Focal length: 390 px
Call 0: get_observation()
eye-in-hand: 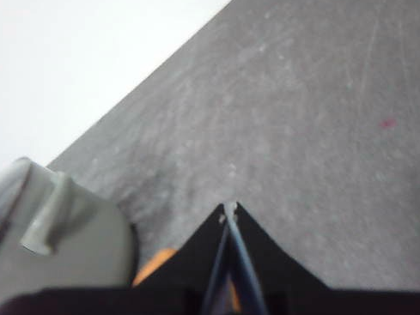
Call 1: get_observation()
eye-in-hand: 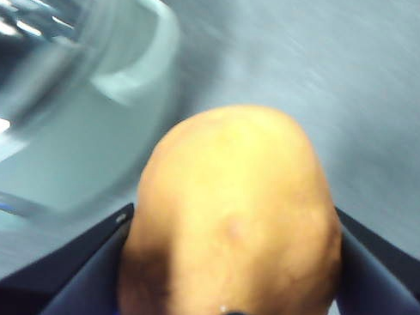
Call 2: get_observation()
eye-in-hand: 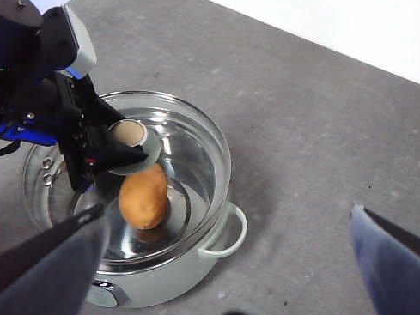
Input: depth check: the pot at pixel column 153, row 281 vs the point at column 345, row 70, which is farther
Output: the point at column 345, row 70
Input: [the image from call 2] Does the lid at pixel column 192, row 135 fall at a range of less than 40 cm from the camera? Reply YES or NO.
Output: NO
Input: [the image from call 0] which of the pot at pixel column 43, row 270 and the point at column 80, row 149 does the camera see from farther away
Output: the point at column 80, row 149
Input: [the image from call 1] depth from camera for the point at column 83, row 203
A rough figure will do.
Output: 32 cm
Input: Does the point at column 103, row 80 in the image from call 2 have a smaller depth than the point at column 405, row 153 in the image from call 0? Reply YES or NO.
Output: NO
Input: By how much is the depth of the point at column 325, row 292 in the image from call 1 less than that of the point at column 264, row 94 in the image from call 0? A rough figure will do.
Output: 33 cm
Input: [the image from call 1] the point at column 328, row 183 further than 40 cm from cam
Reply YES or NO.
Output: NO
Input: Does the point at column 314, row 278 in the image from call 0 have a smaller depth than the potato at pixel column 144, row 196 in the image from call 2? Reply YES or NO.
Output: YES
